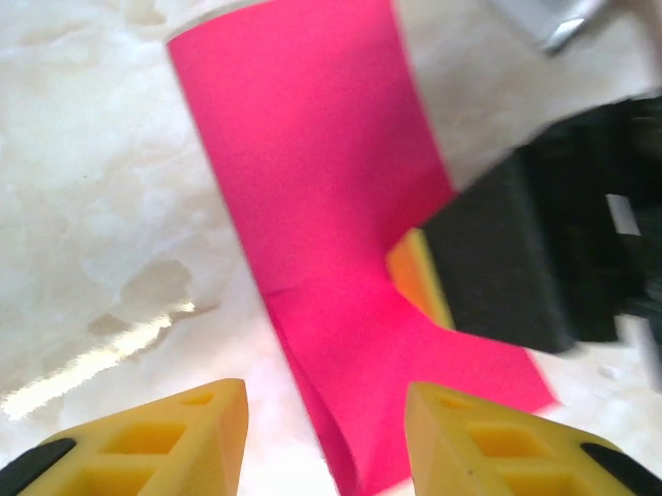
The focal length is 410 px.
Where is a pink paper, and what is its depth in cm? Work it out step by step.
Location: (318, 140)
Edges: (253, 273), (451, 192)
Span in pixels = √((451 - 253)² + (273 - 192)²) = 214 px
Physical span ≈ 9.3 cm
Distance = focal length · physical span / span in pixels = 410 · 9.3 / 214 = 17.8 cm
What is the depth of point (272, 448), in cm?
15.9
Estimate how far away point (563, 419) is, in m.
0.190
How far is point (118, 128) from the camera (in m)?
0.148
